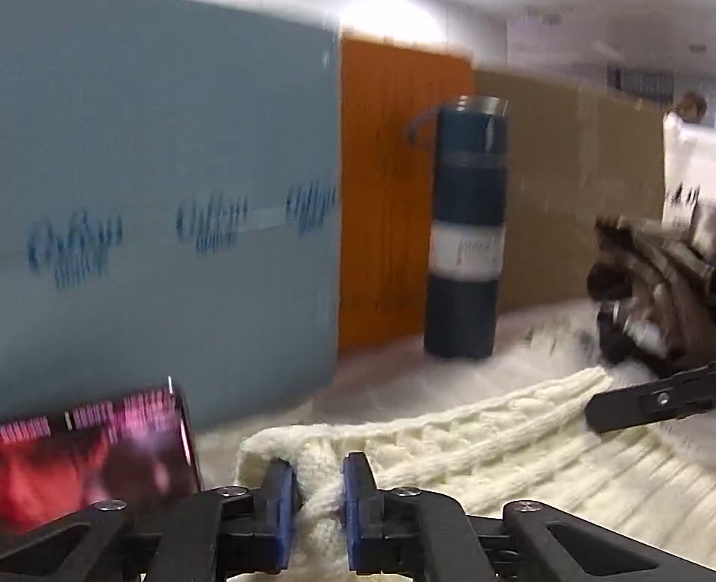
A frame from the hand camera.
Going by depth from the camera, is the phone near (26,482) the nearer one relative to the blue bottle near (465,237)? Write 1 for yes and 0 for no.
1
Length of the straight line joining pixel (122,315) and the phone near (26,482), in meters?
0.102
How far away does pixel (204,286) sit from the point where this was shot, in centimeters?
31.8
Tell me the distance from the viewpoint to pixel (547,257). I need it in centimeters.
65.4
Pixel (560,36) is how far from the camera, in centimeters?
538.0
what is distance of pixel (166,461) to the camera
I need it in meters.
0.251
